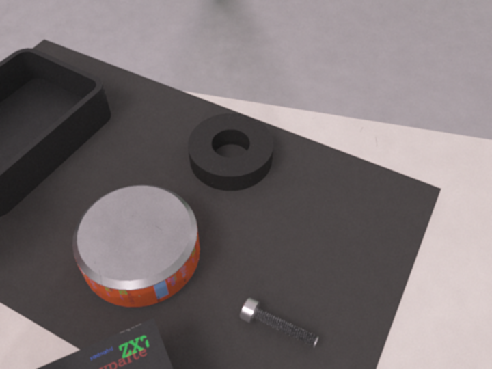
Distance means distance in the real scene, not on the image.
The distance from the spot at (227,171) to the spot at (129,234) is 4 inches.
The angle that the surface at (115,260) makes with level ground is 0 deg.
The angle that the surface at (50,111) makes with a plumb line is 90 deg.
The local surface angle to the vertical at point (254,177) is 0 deg.
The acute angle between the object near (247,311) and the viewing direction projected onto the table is 64 deg.
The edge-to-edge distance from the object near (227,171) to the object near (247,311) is 4 inches.
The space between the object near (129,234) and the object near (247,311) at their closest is 2 inches.
